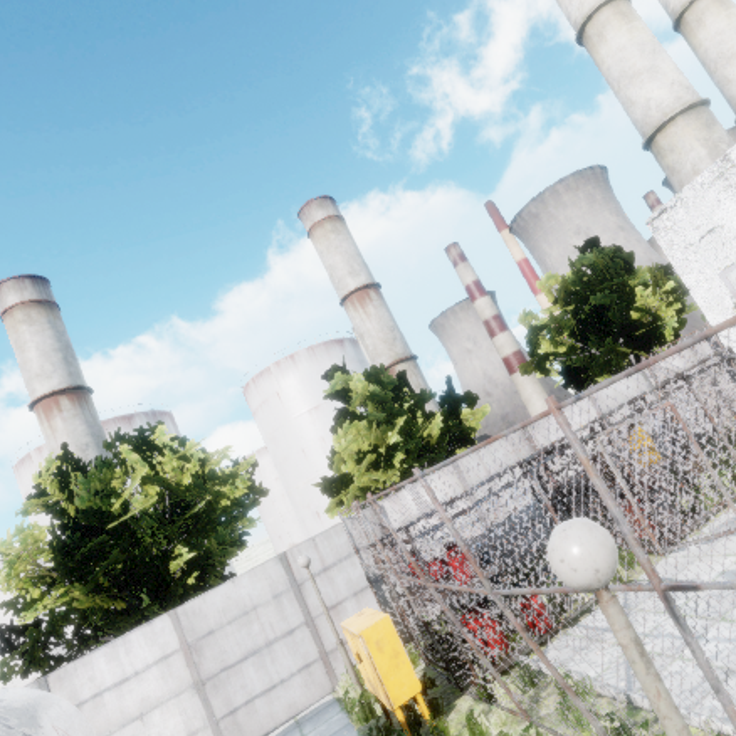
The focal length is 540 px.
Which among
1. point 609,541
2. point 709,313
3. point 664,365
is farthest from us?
point 664,365

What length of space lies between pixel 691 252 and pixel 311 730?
55.8ft

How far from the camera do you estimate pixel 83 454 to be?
57.4 metres

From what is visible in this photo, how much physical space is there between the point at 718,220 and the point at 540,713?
14.3 metres

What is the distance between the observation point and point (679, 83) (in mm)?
21295

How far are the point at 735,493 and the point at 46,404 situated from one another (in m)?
62.0

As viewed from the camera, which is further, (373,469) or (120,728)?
(373,469)

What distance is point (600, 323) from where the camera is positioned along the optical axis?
22765mm

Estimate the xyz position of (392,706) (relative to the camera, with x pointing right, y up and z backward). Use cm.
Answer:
(44, -560, -906)

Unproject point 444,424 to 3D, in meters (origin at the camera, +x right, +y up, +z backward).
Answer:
(2.64, -1.90, -18.07)

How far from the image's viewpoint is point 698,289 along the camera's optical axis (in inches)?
652

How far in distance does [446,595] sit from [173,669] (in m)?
7.55

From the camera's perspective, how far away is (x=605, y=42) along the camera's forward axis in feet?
74.3

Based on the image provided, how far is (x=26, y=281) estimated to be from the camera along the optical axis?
2439 inches

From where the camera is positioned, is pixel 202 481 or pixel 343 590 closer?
pixel 343 590

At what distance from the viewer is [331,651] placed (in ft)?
47.8

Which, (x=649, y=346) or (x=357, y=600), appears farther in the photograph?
(x=649, y=346)

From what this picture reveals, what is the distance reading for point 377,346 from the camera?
67777mm

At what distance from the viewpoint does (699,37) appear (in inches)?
993

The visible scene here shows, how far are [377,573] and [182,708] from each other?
219 inches

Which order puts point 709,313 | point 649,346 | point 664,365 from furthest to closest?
point 649,346 > point 664,365 > point 709,313

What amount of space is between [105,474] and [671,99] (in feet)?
84.0
